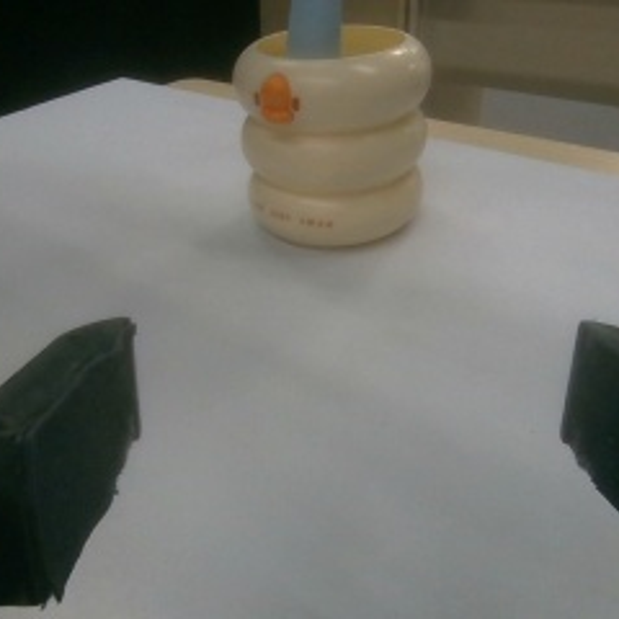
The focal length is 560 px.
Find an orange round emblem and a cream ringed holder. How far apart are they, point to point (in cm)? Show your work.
Orange round emblem: pixel (274, 99), depth ~ 26.5 cm
Cream ringed holder: pixel (336, 127), depth ~ 27.4 cm
Gap across the image ~ 3.2 cm
Depth gap = 27.4 - 26.5 = 0.9 cm
Straight-line distance = sqrt(gap across the image**2 + depth gap**2) = sqrt(3.2**2 + 0.9**2) = 3.3 cm
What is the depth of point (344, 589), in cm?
16.7
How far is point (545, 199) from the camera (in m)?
0.352
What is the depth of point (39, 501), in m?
0.065
